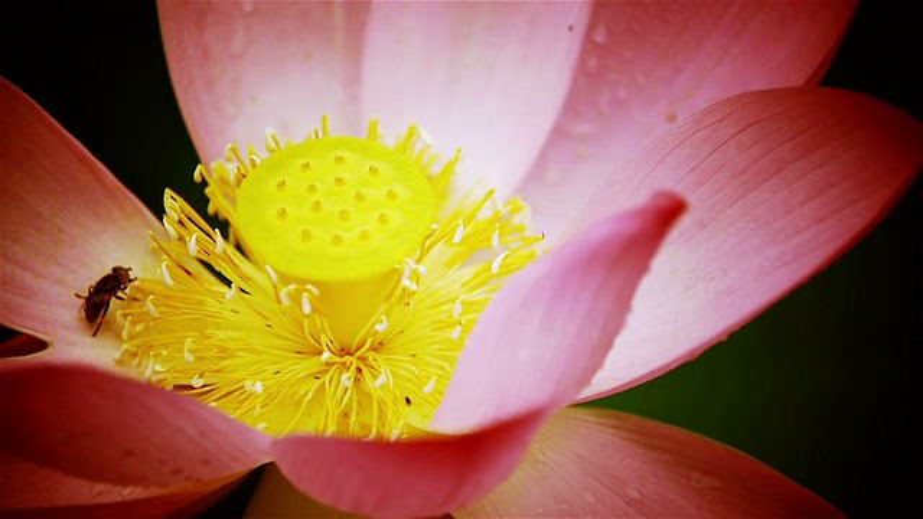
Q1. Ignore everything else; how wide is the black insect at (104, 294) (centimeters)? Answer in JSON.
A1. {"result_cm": 0.6}

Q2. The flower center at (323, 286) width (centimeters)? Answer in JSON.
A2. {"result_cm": 6.7}

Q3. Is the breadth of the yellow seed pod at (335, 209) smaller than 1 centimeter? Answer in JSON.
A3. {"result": false}

